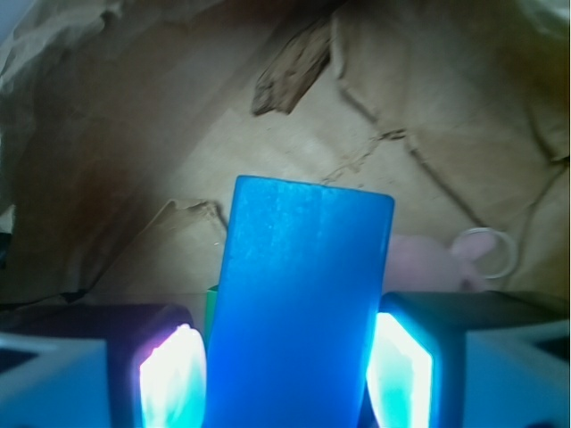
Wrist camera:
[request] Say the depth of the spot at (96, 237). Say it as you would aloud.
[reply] Sixteen centimetres.
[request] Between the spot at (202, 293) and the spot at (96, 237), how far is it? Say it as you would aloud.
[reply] Seven centimetres.
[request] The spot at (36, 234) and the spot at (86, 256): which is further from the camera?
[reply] The spot at (86, 256).
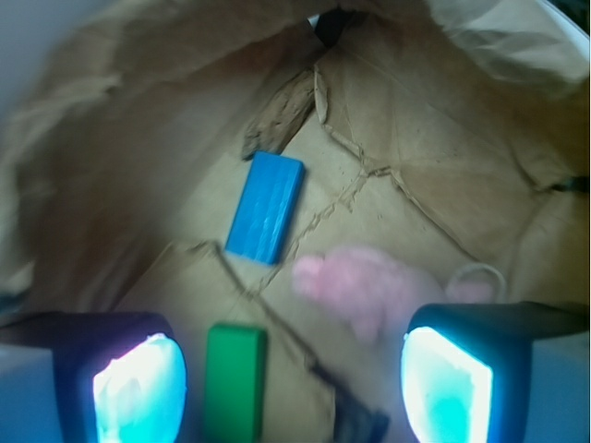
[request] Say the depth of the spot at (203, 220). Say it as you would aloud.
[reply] Nineteen centimetres.
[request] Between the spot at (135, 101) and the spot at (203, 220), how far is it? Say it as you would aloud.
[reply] Eight centimetres.
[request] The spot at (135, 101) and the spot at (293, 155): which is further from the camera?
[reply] The spot at (293, 155).
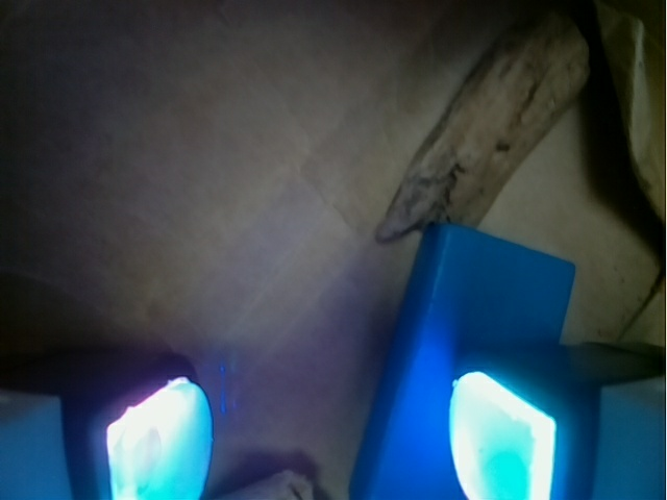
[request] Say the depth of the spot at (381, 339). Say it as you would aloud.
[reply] Eight centimetres.
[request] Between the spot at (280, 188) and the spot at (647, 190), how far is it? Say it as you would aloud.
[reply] Eight centimetres.
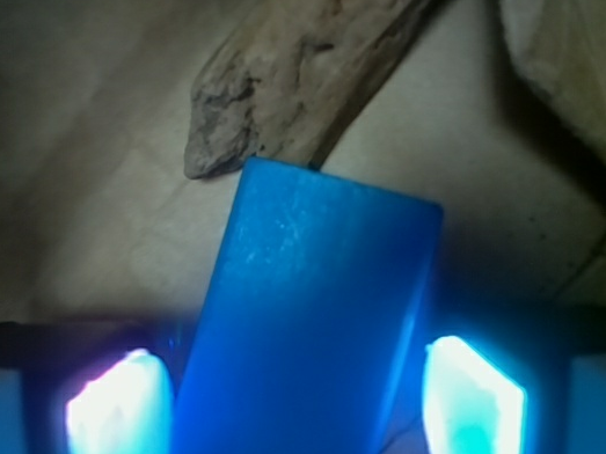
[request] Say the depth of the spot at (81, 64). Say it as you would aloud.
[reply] Six centimetres.
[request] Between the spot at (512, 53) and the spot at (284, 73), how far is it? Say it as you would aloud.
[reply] Three centimetres.
